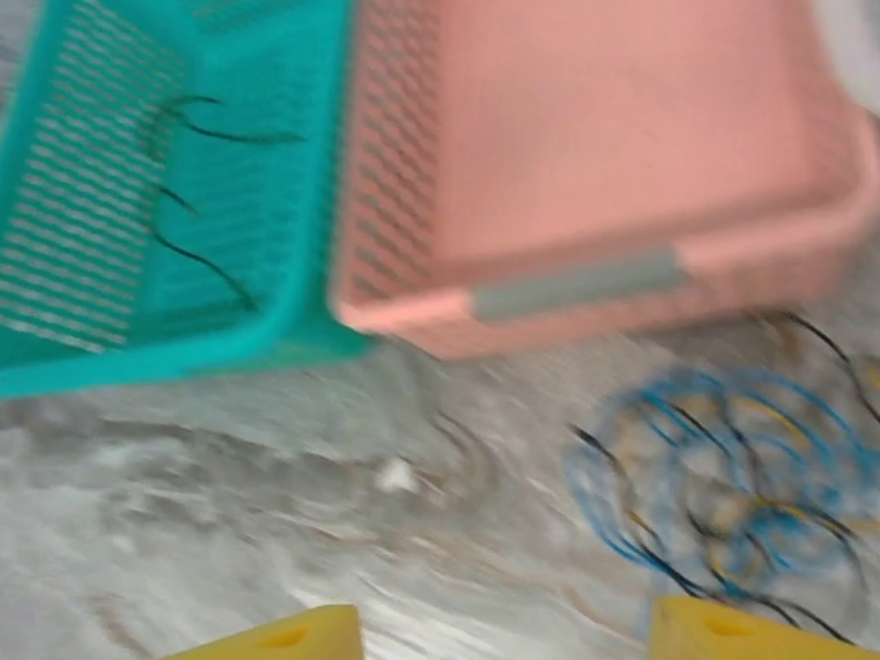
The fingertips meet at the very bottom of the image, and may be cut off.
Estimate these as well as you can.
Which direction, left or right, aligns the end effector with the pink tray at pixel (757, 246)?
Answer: right
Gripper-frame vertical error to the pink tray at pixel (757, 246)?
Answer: Up by 2.6 centimetres
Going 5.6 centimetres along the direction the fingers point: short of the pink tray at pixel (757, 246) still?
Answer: Yes
